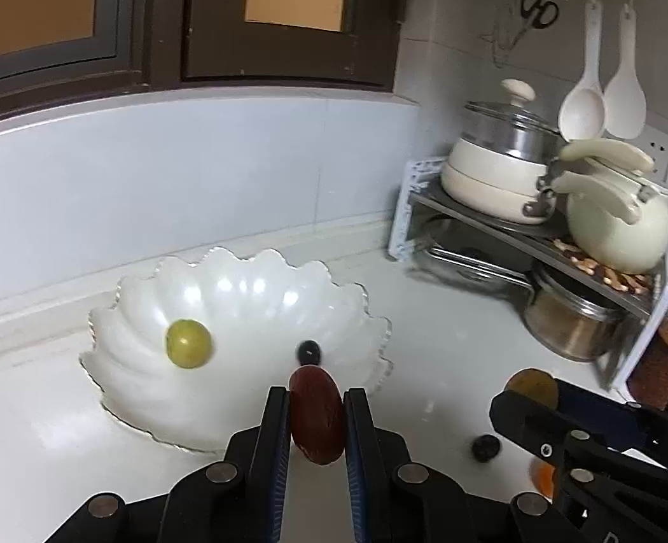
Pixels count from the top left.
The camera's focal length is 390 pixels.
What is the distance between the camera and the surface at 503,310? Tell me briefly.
Around 0.55 meters.
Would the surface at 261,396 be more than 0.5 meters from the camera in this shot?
no
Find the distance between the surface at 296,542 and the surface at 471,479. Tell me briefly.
About 0.16 meters.
